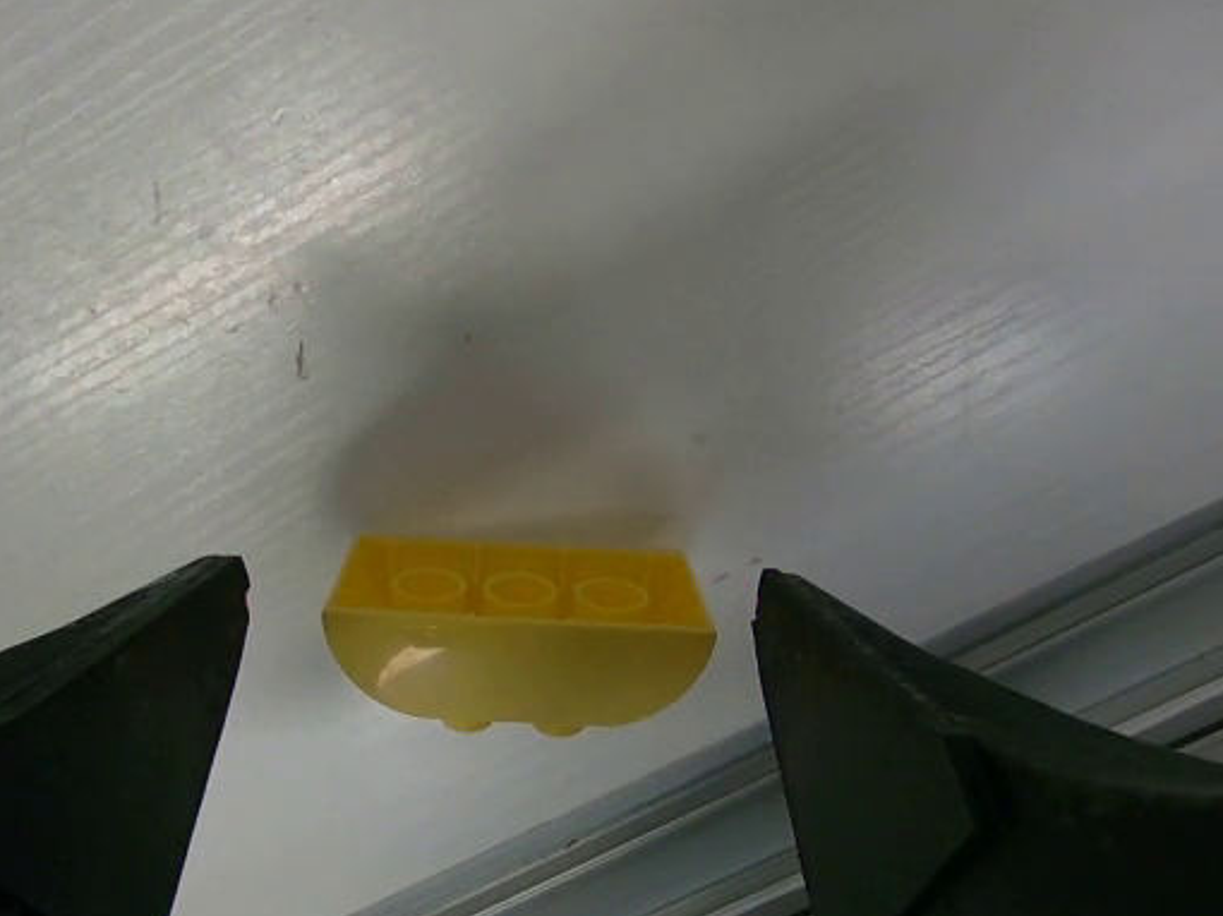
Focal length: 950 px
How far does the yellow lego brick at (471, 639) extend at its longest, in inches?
That's around 2.5 in.

